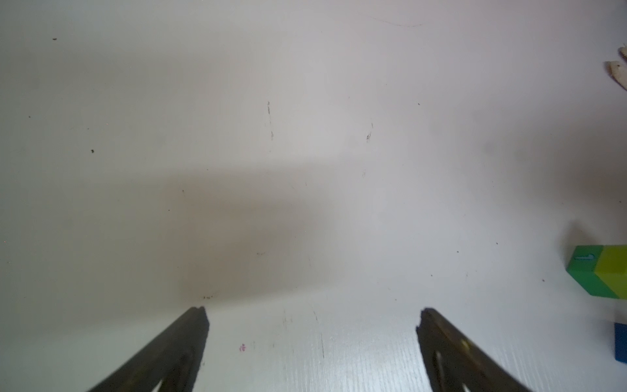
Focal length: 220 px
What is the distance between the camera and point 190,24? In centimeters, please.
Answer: 20.8 centimeters
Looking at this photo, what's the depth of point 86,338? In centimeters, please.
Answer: 14.3 centimeters
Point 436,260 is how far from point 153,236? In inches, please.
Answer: 9.1 inches
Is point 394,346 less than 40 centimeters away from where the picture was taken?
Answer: yep
